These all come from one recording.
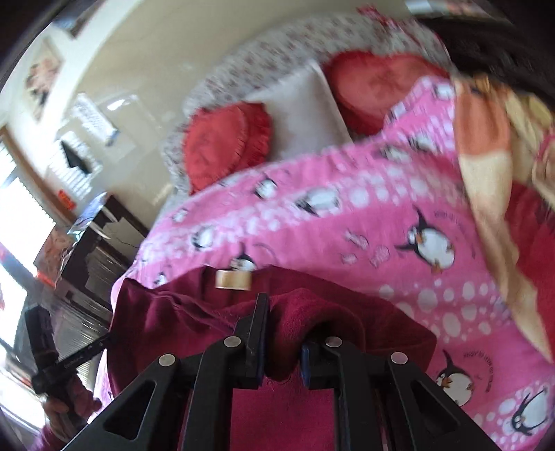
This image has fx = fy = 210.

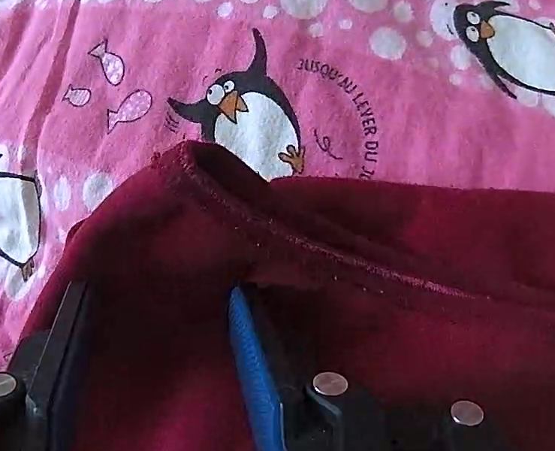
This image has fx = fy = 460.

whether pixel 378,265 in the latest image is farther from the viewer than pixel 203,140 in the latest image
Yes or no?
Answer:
no
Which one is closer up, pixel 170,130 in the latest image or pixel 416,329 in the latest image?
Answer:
Pixel 416,329 in the latest image sits closer.
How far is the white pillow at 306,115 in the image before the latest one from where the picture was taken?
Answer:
I'd say 0.541 m.
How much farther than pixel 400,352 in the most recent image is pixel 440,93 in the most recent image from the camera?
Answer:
Roughly 0.033 m.
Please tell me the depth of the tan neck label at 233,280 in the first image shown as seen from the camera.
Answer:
The camera is 0.213 m from the tan neck label at 233,280 in the first image shown.
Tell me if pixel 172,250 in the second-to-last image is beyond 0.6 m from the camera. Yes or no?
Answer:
no
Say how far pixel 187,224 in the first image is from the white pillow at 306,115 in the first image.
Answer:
Estimated: 0.460 m.
